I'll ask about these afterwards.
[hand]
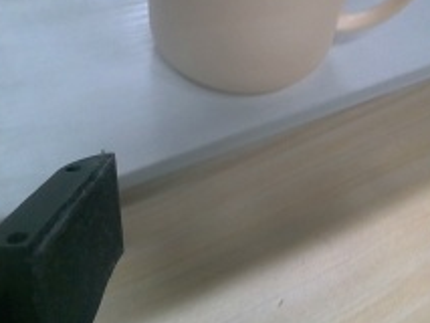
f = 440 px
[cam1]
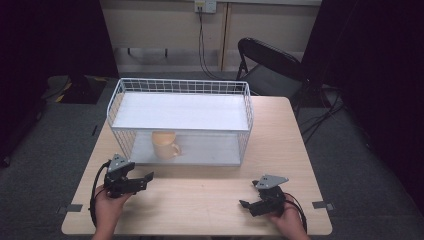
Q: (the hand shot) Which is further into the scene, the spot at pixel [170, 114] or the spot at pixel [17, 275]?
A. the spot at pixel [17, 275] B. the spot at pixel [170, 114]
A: B
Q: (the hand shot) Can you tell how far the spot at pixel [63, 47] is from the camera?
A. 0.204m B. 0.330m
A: A
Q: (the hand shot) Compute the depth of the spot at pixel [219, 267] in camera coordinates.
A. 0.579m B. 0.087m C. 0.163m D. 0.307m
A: C
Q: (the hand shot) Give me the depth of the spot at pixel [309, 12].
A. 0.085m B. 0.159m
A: B
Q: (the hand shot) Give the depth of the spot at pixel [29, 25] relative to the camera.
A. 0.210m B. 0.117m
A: A
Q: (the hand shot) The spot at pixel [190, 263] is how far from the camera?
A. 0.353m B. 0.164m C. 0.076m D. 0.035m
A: B
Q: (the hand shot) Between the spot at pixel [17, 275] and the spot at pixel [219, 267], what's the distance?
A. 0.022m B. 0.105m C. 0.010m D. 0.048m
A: B
